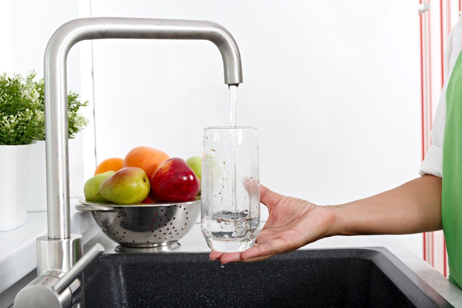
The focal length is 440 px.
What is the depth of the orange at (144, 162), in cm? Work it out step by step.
Opposite edges: (122, 166), (169, 157)
Real span ≈ 10.4 cm
Span in pixels = √((169 − 122)² + (166 − 157)²) = 48 px
Distance = focal length × real span / span in pixels = 440 × 10.4 / 48 = 95.3 cm
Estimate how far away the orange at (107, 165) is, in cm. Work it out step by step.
Opposite edges: (96, 167), (123, 163)
Real span ≈ 6.3 cm
Span in pixels = √((123 − 96)² + (167 − 163)²) = 27 px
Distance = focal length × real span / span in pixels = 440 × 6.3 / 27 = 102.7 cm
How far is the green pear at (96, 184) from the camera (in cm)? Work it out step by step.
Opposite edges: (105, 171), (105, 203)
Real span ≈ 6.5 cm
Span in pixels = 203 − 171 = 32 px
Distance = focal length × real span / span in pixels = 440 × 6.5 / 32 = 89.4 cm
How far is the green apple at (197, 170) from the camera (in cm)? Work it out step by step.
Opposite edges: (197, 156), (197, 195)
Real span ≈ 9.1 cm
Span in pixels = 195 − 156 = 39 px
Distance = focal length × real span / span in pixels = 440 × 9.1 / 39 = 102.7 cm
